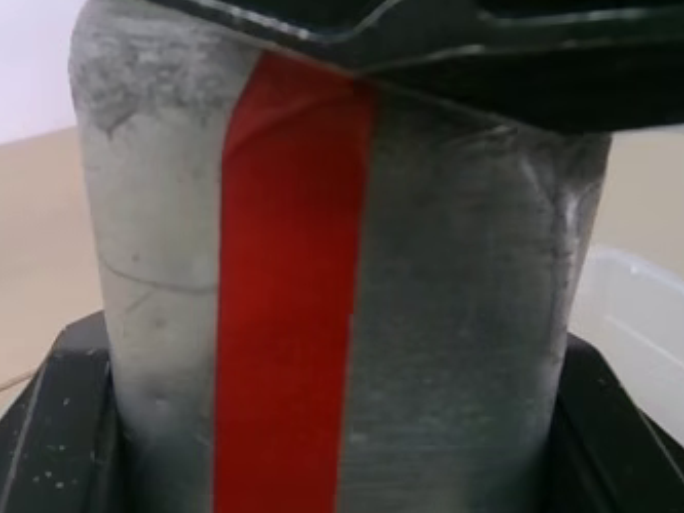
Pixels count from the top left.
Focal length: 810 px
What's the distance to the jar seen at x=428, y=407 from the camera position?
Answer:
6cm.
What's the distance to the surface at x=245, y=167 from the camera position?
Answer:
6cm.
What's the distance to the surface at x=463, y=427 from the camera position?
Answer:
7cm.
